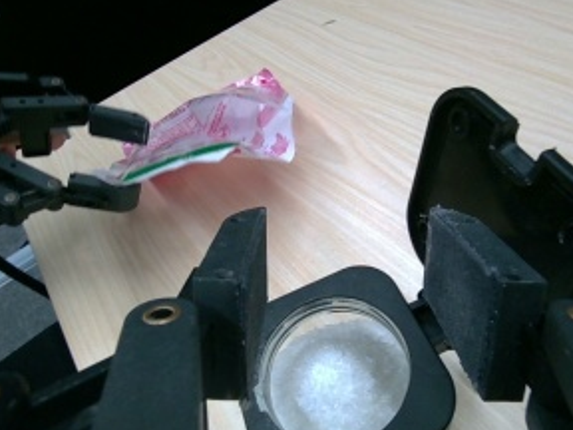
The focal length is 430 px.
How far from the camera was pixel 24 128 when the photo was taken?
290 mm

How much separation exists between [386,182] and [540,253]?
8.38 inches

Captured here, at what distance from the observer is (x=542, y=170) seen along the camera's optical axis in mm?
99

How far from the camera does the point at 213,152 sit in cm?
27.8

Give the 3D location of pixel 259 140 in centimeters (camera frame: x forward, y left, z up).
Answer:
(32.2, 1.9, 5.5)

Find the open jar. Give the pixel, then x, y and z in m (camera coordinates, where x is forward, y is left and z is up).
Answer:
(337, 373), at (0.170, -0.020, -0.062)

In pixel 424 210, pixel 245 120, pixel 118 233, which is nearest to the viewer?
pixel 424 210

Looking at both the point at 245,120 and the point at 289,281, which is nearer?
the point at 289,281

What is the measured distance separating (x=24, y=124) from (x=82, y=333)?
0.14m

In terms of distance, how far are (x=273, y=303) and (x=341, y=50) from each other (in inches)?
13.55

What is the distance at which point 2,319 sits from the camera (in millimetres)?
1211

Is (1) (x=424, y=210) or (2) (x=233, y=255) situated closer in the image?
(2) (x=233, y=255)

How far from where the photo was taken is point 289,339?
17.8 cm

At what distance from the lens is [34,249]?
0.37m

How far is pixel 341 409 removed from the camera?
159mm

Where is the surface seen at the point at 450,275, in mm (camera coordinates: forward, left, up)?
(86, -33, -12)

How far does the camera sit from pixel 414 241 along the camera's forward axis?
0.17 metres

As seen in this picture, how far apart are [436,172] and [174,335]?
0.11 m
